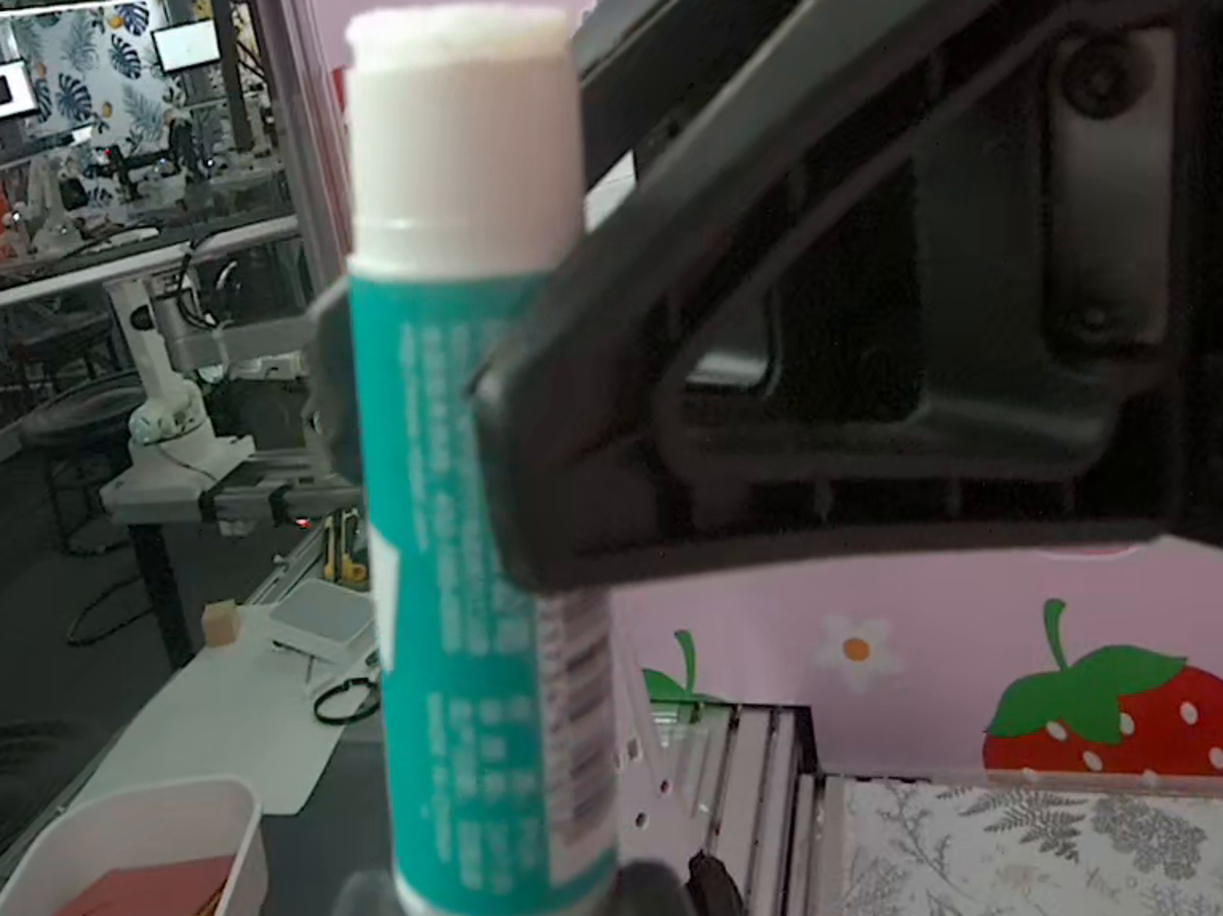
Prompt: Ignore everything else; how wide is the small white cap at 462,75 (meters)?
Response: 0.017m.

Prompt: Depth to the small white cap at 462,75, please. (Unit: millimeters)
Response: 77mm.

